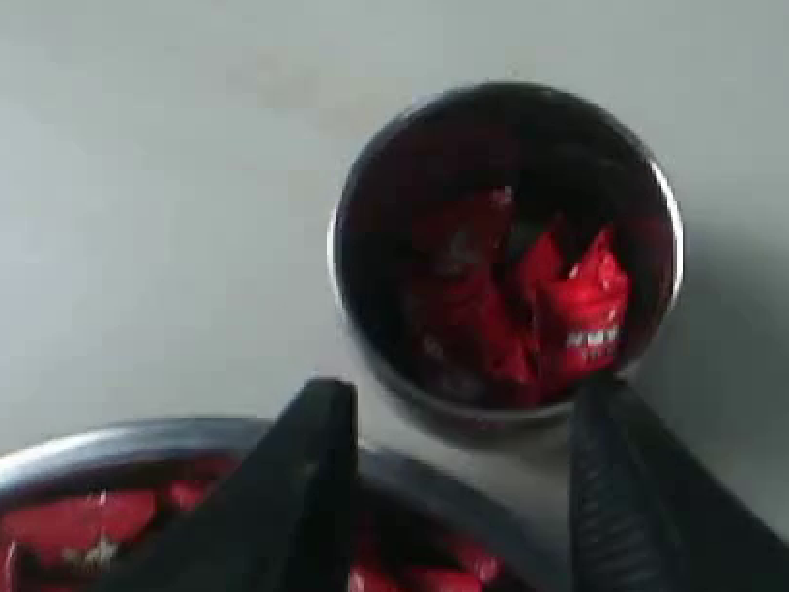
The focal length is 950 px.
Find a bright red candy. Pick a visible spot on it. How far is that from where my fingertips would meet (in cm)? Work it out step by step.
Where the fingertips would meet: at (466, 443), depth ≈ 12.0 cm
Bright red candy: at (76, 532), depth ≈ 20.7 cm
Ahead = object depth - fingertip depth = 20.7 - 12.0 = 8.7 cm
Right of the fingertips ≈ -8.4 cm
Down from the fingertips ≈ 4.2 cm
Distance = √(ahead² + right² + down²) = √(8.7² + (-8.4)² + 4.2²) = 12.8 cm
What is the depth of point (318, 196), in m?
0.258
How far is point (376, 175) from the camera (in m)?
0.184
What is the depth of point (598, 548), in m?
0.101
